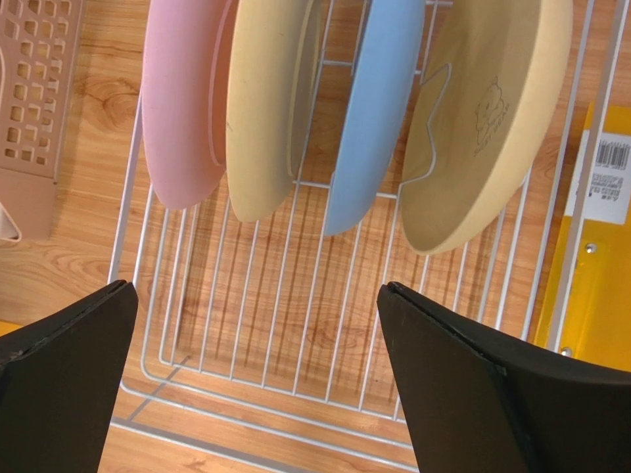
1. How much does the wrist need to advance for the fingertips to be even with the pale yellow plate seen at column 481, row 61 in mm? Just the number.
171
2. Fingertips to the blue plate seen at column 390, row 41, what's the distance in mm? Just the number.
136
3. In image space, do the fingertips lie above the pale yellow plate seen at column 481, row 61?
no
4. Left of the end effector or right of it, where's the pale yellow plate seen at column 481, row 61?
right
